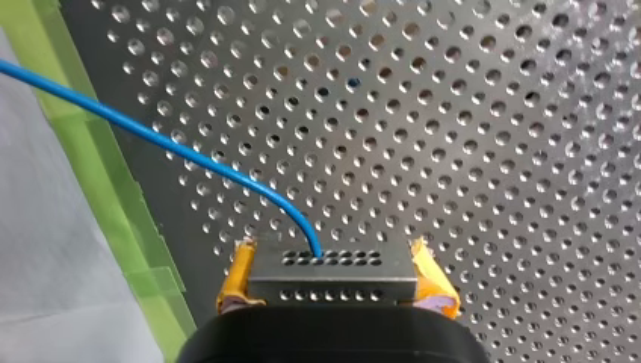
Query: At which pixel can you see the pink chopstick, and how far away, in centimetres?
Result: This image doesn't seem to have a pink chopstick in it.
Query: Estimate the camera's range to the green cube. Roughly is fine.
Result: The camera can't see the green cube from here.
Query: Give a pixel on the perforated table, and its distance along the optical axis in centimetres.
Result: (x=492, y=114), 28 cm
